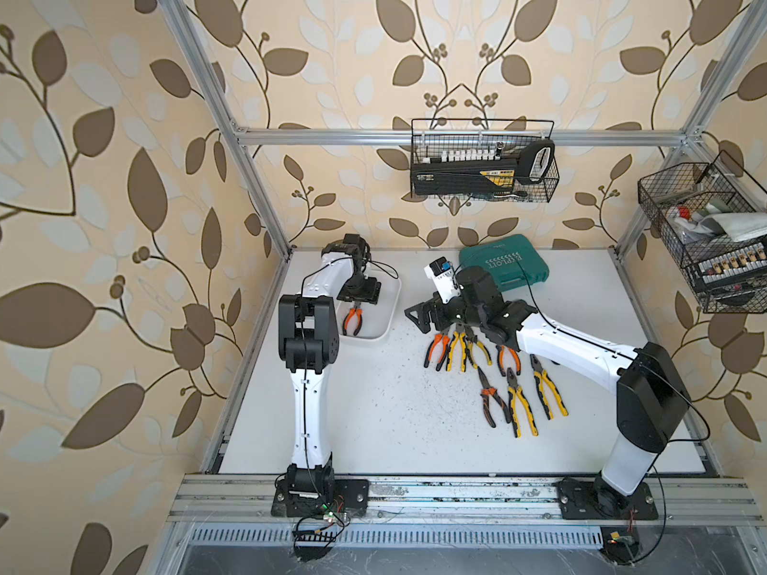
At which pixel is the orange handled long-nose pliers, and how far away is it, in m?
(487, 391), 0.903 m
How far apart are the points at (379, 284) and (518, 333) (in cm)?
50.0
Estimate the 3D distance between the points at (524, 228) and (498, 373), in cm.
51.7
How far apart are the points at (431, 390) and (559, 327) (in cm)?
45.2
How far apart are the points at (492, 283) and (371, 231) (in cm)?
66.8
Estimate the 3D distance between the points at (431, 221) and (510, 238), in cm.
27.9
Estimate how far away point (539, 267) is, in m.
1.12
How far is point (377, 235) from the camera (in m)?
1.23
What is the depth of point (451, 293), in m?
0.75
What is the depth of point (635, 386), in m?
0.45
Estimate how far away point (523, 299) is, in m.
1.09
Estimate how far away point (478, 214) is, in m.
1.15
